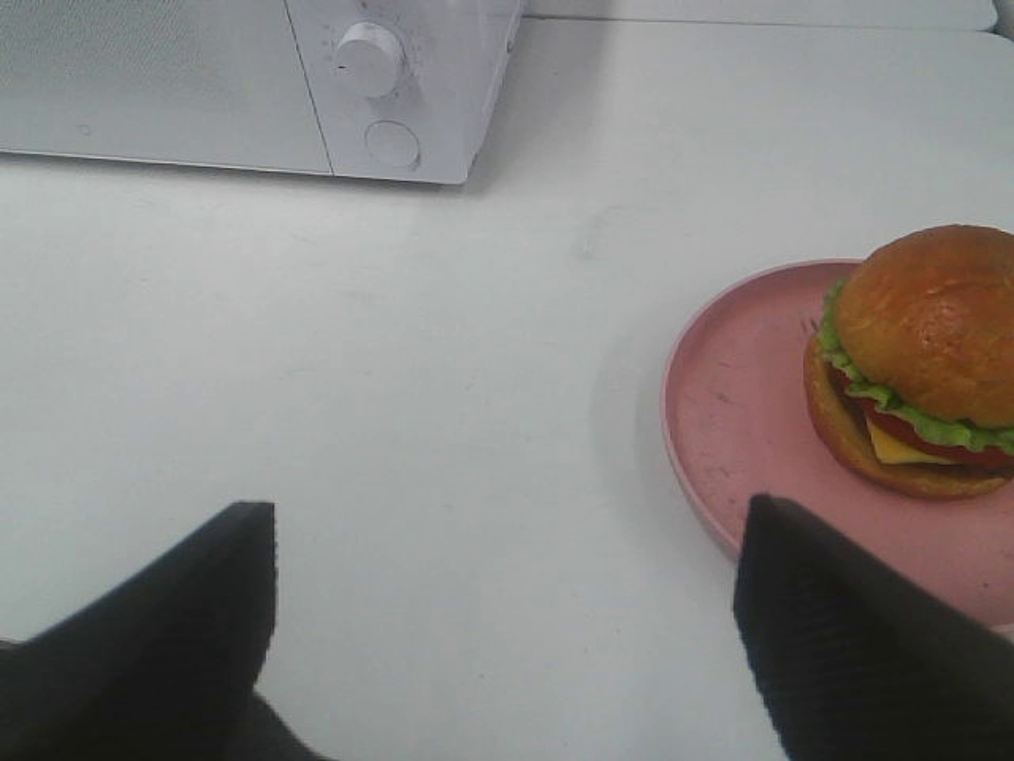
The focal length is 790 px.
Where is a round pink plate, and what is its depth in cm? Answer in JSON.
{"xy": [737, 398], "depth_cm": 41.2}
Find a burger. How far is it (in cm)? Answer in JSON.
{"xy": [927, 357], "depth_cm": 31.2}
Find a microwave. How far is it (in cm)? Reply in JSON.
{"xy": [240, 81], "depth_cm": 49.3}
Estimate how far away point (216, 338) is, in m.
0.472
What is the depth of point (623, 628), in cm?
35.1
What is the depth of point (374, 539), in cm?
38.4
